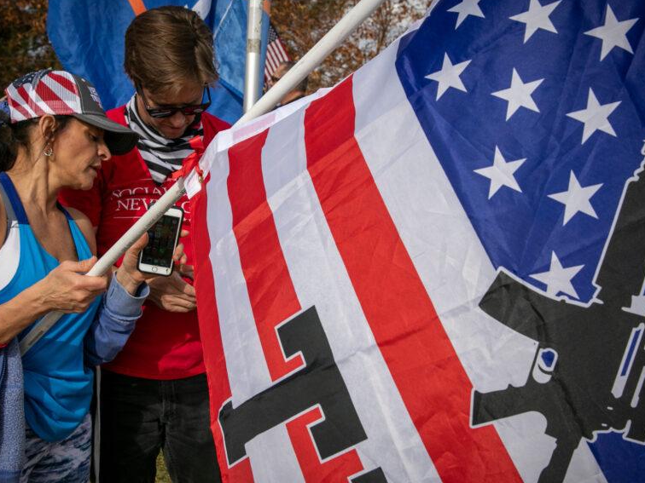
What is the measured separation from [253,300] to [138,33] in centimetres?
108

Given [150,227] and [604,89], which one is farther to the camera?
[150,227]

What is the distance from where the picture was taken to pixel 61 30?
121 inches

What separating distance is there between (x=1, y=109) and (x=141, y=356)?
2.83ft

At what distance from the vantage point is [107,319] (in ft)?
6.55

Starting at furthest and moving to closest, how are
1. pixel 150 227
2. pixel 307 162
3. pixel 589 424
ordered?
pixel 150 227 > pixel 307 162 > pixel 589 424

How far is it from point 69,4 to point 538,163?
2490 mm

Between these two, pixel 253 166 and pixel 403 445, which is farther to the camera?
pixel 253 166

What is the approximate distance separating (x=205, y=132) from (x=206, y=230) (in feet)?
2.22

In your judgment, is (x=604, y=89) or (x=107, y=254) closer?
(x=604, y=89)

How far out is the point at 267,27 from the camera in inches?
93.2

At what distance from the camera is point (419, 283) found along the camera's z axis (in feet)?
4.37

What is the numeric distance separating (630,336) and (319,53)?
0.82 meters

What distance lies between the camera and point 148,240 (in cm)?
187

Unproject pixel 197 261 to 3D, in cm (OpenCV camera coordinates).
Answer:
(-33, 5, 178)

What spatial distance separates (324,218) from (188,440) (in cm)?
117

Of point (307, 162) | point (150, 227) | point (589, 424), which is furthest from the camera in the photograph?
point (150, 227)

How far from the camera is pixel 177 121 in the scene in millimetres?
2196

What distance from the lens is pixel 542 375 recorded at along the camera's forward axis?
1205 mm

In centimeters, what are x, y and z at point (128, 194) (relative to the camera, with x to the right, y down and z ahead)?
(-62, -15, 219)

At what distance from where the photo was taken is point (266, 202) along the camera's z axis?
160cm

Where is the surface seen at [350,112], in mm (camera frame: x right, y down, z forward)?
(61, -285, 1532)

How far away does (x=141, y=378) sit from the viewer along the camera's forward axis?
2250 millimetres
